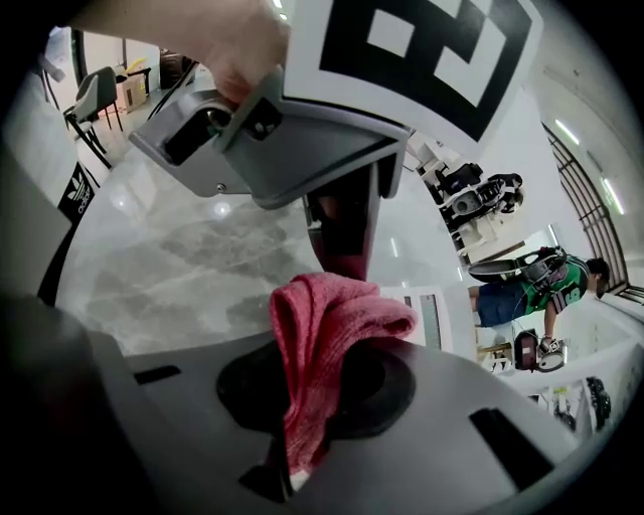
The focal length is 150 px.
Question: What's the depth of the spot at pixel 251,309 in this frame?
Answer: approximately 4.2 in

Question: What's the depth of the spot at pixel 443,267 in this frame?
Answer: approximately 10.5 in

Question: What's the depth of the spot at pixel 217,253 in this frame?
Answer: approximately 4.4 in

